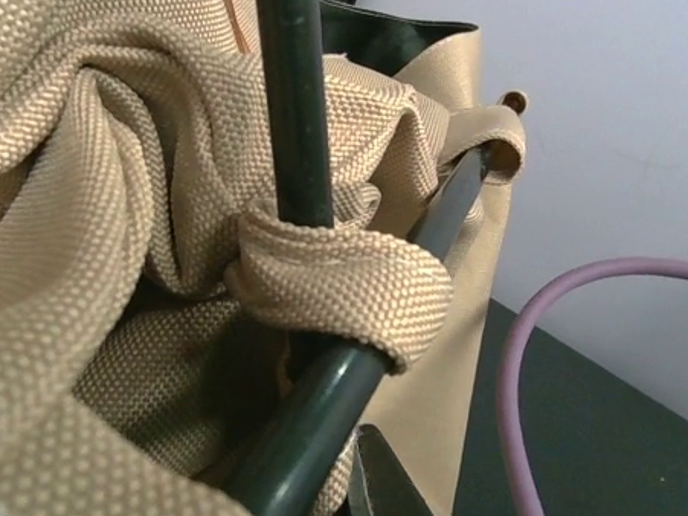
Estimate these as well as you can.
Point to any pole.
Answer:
column 316, row 429
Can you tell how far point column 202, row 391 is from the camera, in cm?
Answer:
9.4
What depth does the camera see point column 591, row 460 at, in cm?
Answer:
50.9
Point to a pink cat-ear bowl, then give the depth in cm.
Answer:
Not in view.
